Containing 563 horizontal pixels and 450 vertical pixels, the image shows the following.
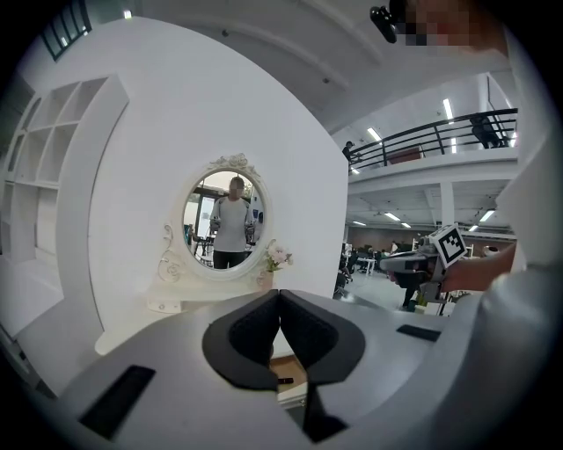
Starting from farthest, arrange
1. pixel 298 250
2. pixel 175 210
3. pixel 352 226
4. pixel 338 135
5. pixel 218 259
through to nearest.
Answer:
pixel 352 226, pixel 338 135, pixel 298 250, pixel 218 259, pixel 175 210

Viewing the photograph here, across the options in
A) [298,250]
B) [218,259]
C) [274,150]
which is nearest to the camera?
[218,259]

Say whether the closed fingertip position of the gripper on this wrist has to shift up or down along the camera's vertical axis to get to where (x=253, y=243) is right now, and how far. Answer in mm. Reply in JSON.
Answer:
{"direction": "down", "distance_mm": 56}

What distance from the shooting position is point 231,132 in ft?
2.131

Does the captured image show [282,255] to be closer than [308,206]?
Yes

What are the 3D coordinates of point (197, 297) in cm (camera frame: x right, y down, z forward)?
(-39.2, 34.2, 52.5)

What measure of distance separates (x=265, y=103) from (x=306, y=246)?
3.560 ft

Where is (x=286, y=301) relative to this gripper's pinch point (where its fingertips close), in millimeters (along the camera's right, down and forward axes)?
(-3, 4, -17)

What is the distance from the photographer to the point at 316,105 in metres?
3.322

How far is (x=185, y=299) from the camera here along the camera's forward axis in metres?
0.484

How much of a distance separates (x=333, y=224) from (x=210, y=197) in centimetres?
96.4

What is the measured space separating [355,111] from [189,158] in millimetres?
4755

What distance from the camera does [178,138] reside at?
0.526m

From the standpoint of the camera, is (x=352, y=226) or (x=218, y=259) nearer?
(x=218, y=259)

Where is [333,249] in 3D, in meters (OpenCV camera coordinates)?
(0.479, 0.213, 1.133)

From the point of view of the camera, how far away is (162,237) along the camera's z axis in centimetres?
52.4

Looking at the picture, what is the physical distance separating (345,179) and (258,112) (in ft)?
3.180

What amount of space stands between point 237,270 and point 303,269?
472 millimetres

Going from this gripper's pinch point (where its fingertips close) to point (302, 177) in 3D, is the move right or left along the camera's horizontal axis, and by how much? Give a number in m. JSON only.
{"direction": "right", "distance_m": 0.147}

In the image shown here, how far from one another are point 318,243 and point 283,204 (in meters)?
0.426

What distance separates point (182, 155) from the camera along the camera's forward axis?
1.797ft

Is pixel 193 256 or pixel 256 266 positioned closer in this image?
pixel 193 256

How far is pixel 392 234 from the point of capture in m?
4.448

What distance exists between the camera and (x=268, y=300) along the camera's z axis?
0.299 ft

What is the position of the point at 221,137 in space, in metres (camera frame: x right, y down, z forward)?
(-0.329, -0.492, 0.626)

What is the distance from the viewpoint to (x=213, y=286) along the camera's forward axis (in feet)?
2.118

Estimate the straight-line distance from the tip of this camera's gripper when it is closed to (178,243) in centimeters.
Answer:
68.9
